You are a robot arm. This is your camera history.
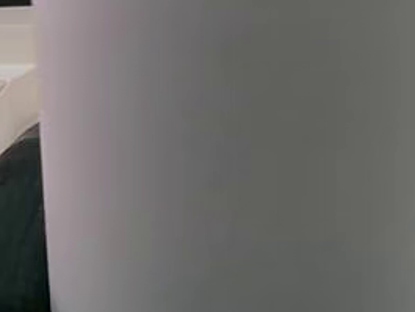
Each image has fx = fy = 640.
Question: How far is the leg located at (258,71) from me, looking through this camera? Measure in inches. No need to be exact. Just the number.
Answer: 2

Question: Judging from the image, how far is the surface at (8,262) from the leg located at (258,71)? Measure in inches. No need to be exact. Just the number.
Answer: 1

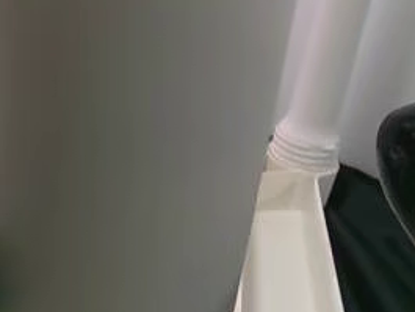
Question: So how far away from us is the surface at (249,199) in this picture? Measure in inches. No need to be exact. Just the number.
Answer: 3

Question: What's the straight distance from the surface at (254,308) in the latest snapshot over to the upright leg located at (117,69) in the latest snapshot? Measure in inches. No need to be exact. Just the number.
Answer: 11

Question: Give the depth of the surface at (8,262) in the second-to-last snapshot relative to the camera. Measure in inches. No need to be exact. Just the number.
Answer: 2

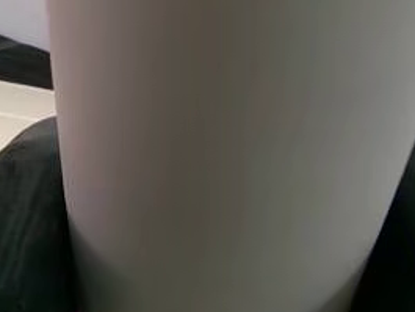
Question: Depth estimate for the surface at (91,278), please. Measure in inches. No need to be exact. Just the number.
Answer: 3

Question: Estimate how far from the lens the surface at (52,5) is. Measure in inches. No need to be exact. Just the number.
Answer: 2

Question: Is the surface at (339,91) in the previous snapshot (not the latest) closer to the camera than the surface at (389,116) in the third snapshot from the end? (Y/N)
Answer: N

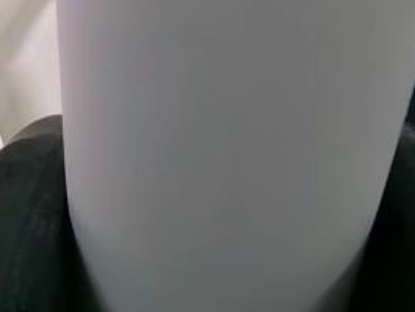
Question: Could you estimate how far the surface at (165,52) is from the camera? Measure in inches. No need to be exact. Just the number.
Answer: 2

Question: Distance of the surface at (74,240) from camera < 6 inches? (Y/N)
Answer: Y

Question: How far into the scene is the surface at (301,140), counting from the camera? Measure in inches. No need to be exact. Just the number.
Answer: 2

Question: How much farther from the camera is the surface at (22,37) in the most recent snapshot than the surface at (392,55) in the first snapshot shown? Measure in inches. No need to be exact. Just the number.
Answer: 11

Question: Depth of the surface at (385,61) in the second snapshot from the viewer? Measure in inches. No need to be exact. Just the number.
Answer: 20

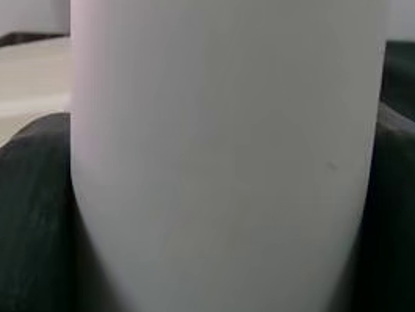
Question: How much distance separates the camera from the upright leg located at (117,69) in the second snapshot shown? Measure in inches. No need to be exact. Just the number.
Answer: 2

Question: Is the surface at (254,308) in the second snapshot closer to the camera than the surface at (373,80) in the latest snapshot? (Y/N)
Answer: N

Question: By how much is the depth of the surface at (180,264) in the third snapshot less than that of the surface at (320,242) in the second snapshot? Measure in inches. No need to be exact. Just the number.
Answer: 12

